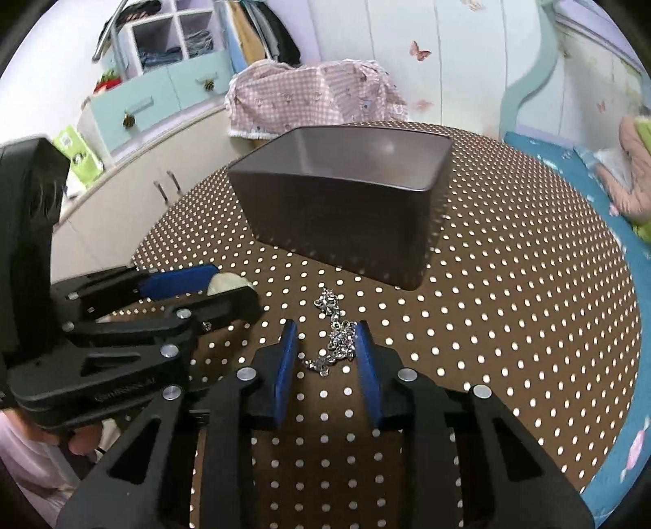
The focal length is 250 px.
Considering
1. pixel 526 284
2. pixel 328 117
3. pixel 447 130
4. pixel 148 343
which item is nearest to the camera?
pixel 148 343

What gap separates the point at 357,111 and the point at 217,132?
63.9 cm

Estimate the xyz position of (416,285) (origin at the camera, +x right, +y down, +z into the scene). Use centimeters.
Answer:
(5.5, 1.2, 14.6)

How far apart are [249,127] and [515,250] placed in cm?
115.2

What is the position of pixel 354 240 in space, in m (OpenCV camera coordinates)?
(0.017, -0.014, 0.145)

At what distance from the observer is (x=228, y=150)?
3.289 ft

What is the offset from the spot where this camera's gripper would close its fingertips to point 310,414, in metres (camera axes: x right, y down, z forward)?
(-0.008, 0.037, -0.022)

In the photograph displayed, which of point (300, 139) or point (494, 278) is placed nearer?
point (494, 278)

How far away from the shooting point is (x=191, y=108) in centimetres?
83.6

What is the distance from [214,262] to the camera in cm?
20.2

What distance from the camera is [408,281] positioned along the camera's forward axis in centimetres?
14.4

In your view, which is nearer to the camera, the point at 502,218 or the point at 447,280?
the point at 447,280

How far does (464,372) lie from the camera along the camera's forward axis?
10.6 centimetres

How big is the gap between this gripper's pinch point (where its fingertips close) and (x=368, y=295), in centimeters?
3.9

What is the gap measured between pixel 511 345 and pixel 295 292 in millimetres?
139

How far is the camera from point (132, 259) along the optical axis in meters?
0.238

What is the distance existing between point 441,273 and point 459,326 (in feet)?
0.136

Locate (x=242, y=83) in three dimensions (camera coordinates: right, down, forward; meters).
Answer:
(-0.383, -0.839, 0.893)

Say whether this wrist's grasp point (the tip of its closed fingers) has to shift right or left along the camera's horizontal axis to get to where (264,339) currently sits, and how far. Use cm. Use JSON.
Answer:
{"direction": "left", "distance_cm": 3.7}

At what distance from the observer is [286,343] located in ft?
0.322

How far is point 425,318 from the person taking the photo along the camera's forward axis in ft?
0.438

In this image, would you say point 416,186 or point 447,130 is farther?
point 447,130

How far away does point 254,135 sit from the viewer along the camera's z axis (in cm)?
100.9

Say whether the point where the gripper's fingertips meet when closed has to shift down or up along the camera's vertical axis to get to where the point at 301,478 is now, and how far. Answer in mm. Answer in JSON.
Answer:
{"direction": "down", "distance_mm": 61}

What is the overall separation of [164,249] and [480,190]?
337 mm

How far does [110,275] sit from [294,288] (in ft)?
0.432

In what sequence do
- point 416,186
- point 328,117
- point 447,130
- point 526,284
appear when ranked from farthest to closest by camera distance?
point 328,117 > point 447,130 > point 526,284 > point 416,186
